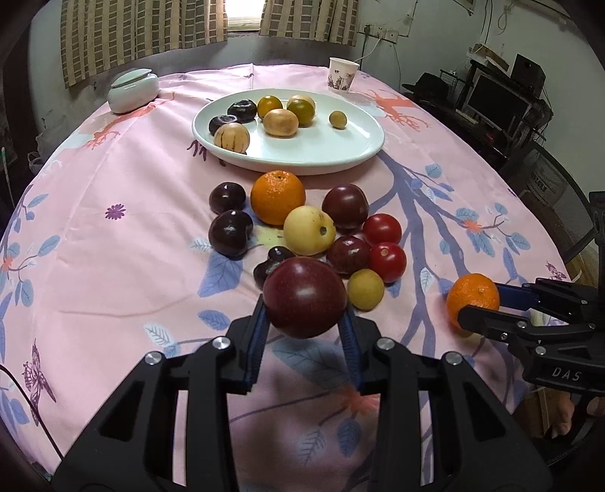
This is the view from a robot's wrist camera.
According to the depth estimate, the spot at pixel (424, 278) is 18.0 cm from the camera.
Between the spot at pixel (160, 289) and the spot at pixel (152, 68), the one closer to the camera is the spot at pixel (160, 289).
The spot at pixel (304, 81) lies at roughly 50.0 cm from the camera.
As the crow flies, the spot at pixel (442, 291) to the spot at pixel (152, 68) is 139.3 cm.
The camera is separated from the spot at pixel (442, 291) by 17.3 cm.
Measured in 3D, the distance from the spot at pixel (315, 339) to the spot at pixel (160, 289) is 11.7 cm.
